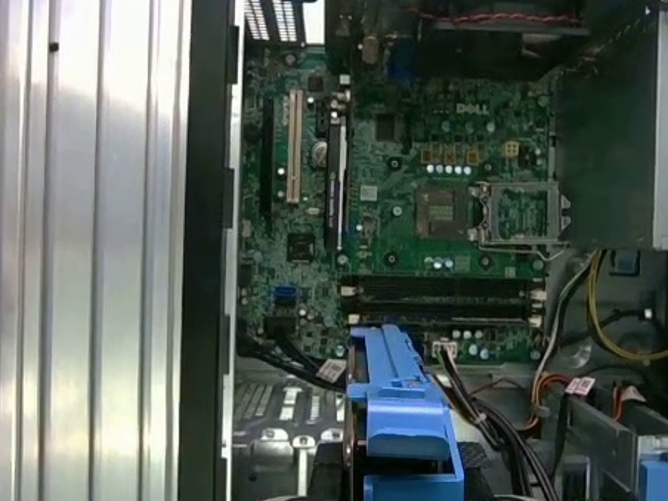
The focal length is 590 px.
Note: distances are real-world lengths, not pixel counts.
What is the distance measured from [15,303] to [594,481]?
0.454 metres

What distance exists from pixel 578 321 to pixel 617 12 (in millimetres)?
247

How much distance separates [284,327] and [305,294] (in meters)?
0.030

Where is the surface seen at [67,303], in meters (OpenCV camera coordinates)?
(-0.216, 0.043, 0.483)

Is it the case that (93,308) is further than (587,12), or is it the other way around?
(93,308)

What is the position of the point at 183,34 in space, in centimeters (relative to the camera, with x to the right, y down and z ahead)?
(-12.3, -17.7, 48.2)

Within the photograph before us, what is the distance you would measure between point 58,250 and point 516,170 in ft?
1.235

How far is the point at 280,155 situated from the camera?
459mm

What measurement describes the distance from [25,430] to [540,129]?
483mm

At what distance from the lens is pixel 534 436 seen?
44.4 centimetres

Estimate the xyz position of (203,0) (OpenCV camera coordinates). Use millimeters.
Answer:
(-68, -130, 305)

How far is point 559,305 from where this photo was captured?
463mm

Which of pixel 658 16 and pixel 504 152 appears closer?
pixel 658 16

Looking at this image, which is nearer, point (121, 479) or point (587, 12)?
point (587, 12)

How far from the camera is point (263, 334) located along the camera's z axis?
454 millimetres

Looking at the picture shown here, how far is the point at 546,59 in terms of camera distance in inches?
14.90

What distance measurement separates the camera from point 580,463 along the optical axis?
39.3 cm

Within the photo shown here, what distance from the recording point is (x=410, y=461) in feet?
0.424

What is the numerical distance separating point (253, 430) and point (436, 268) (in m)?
0.200

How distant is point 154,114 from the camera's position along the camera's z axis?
482 millimetres

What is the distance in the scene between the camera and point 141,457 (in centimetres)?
48.3
